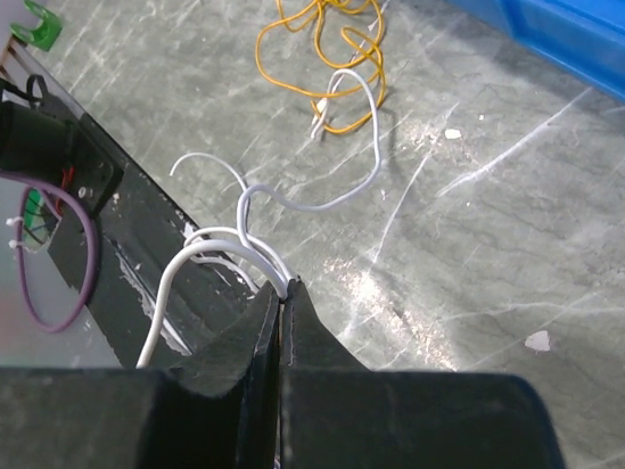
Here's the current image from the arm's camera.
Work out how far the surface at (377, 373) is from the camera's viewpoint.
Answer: Approximately 0.03 metres
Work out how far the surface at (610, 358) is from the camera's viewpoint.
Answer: Approximately 0.18 metres
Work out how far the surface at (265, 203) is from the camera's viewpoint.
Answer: Approximately 0.29 metres
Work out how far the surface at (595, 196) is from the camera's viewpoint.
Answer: Approximately 0.19 metres
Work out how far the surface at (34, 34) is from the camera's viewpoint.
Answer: Approximately 0.54 metres
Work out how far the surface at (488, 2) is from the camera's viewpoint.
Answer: Approximately 0.18 metres
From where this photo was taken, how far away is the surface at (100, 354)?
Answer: Approximately 0.35 metres
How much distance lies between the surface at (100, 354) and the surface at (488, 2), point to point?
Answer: Approximately 0.35 metres
